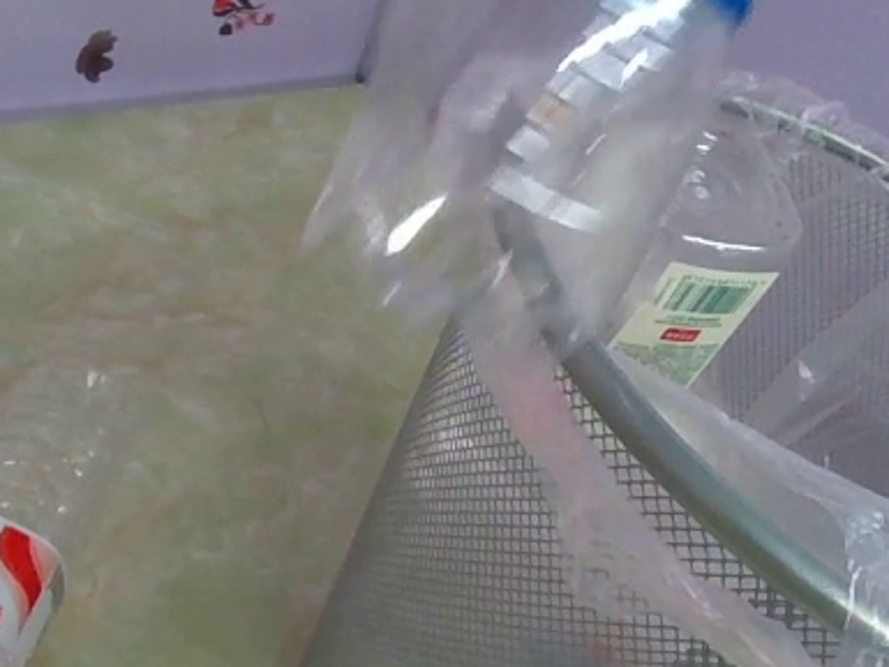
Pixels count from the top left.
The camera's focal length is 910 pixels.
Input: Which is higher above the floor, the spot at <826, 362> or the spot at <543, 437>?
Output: the spot at <543, 437>
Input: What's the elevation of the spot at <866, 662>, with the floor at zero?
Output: approximately 27.6 cm
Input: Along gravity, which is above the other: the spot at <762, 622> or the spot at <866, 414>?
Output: the spot at <762, 622>
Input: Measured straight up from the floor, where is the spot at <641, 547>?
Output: approximately 25.5 cm
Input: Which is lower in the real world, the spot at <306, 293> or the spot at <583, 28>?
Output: the spot at <306, 293>
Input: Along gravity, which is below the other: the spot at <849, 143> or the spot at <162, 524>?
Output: the spot at <162, 524>
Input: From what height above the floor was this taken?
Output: approximately 37.9 cm
